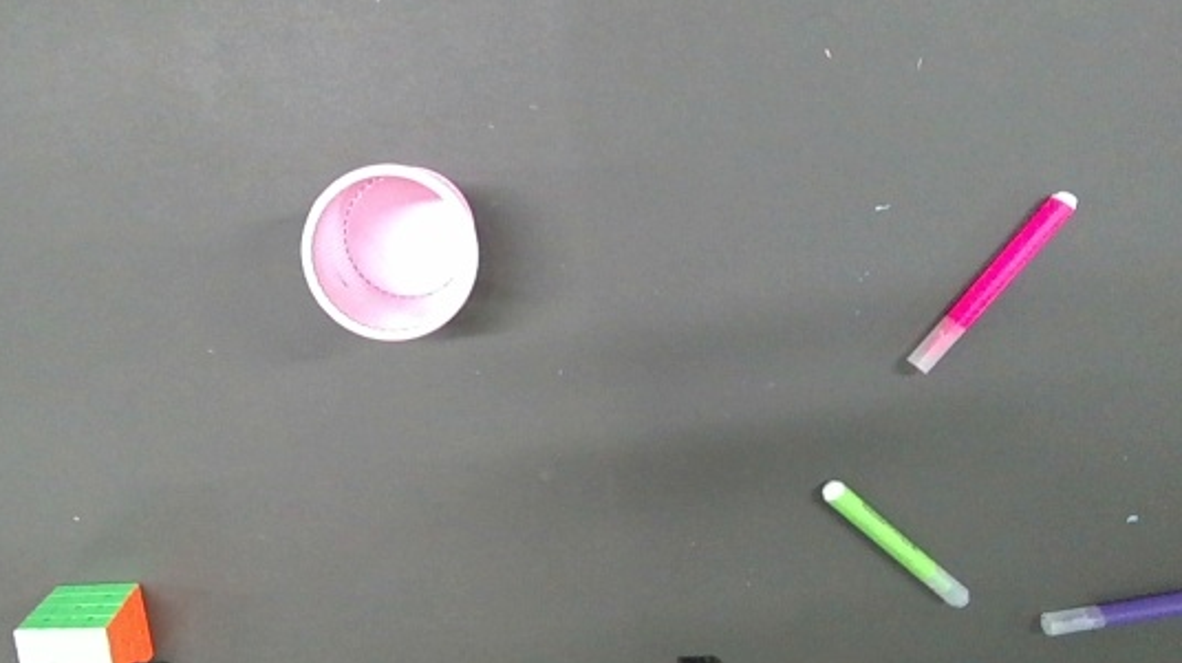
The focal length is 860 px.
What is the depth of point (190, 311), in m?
0.544
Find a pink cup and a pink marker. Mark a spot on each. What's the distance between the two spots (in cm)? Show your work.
Pink cup: at (391, 252), depth ≈ 52.5 cm
Pink marker: at (993, 280), depth ≈ 52.5 cm
Difference in the image plane ≈ 37.2 cm
Depth difference = 52.5 − 52.5 = 0.0 cm
Straight-line distance = √(difference in the image plane² + depth difference²) = √(37.2² + 0.0²) = 37.2 cm
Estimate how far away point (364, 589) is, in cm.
59.8
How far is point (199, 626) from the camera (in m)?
0.609
